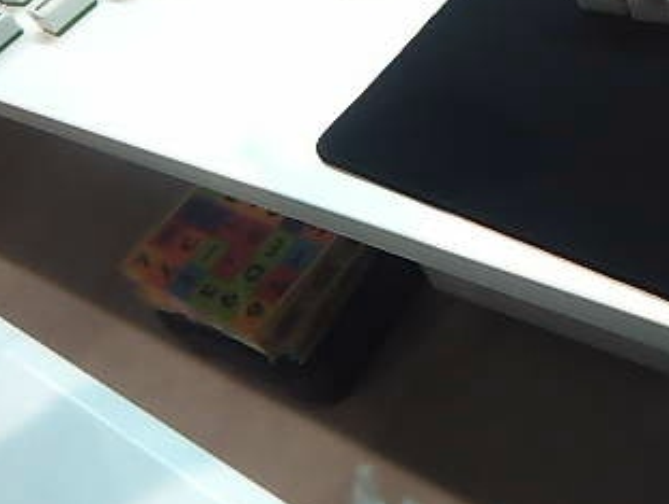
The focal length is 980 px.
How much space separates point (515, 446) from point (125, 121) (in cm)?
76.1

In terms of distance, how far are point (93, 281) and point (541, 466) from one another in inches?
38.35

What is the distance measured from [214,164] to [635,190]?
0.28m

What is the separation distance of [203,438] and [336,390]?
0.23 metres

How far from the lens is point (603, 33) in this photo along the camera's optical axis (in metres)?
0.52

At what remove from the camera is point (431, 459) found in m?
1.31

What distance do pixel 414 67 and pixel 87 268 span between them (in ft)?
4.70

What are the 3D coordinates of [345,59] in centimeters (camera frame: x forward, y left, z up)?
(62.5, -0.6, 12.3)

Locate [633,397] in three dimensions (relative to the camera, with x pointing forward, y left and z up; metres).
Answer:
(1.226, -0.378, -0.186)

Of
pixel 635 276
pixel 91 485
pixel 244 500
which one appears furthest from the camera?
pixel 91 485

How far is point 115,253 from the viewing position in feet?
6.26

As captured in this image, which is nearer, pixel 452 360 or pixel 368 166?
pixel 368 166

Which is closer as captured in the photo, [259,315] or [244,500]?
[244,500]

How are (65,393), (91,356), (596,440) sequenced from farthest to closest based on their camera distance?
(91,356) → (596,440) → (65,393)

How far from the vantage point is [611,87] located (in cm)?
49.3

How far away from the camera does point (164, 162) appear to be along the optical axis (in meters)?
0.66

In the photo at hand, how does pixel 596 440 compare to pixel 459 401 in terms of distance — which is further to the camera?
pixel 459 401

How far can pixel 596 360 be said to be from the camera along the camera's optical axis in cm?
128.3

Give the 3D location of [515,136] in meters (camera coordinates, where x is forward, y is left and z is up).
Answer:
(0.506, -0.094, 0.060)

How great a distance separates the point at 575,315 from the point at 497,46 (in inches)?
7.38

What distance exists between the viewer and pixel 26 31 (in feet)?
2.82

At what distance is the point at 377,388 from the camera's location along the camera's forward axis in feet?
4.68

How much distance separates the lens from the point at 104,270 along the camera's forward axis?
6.204 feet
